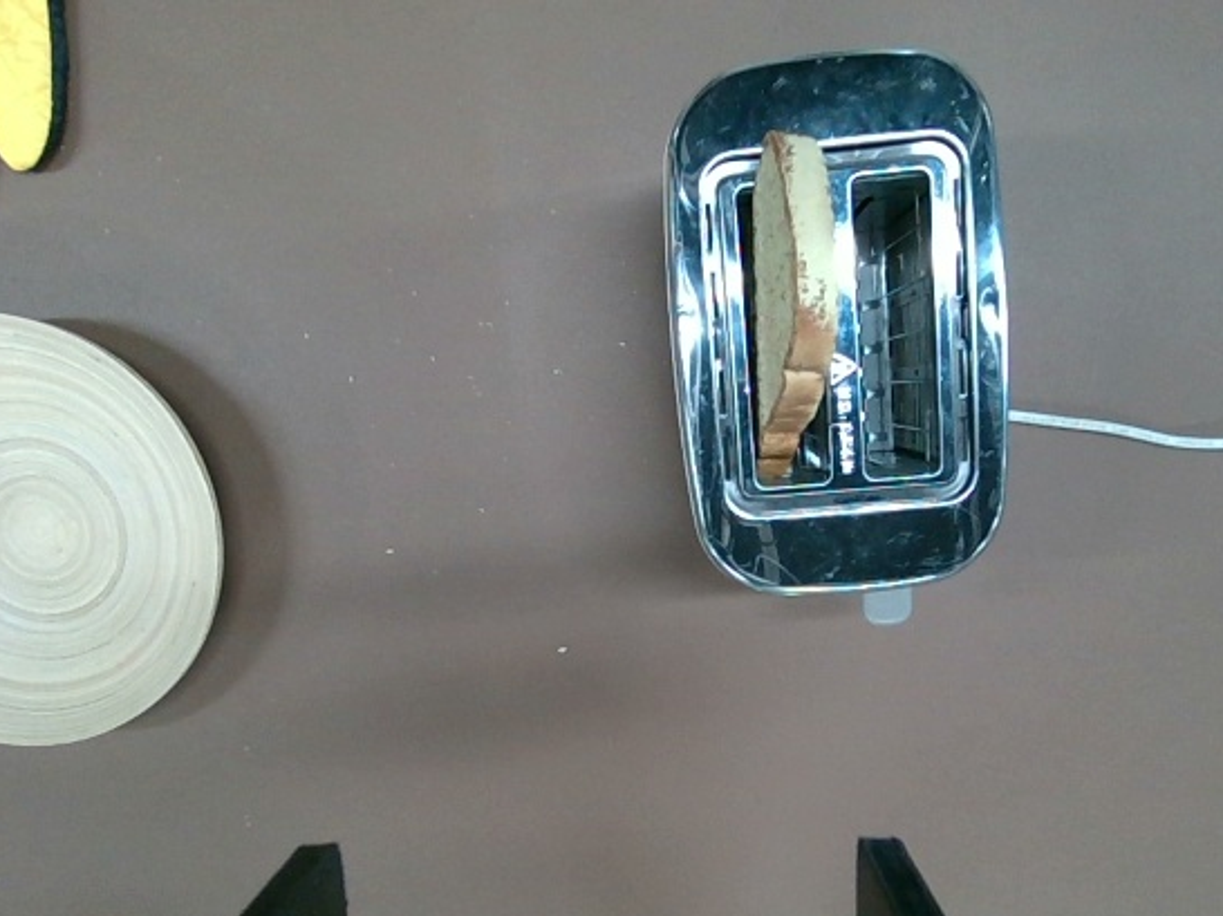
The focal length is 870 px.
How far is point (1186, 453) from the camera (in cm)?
58.0
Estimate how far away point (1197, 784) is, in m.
0.62
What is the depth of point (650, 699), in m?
0.63
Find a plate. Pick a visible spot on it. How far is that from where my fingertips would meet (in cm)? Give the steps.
Where the fingertips would meet: pixel (602, 856), depth ≈ 16.4 cm
Plate: pixel (79, 536), depth ≈ 61.9 cm
Ahead = object depth − fingertip depth = 61.9 − 16.4 = 45.5 cm
Right of the fingertips ≈ -40.7 cm
Down from the fingertips ≈ -6.3 cm
Straight-line distance = √(ahead² + right² + down²) = √(45.5² + (-40.7)² + (-6.3)²) = 61.4 cm
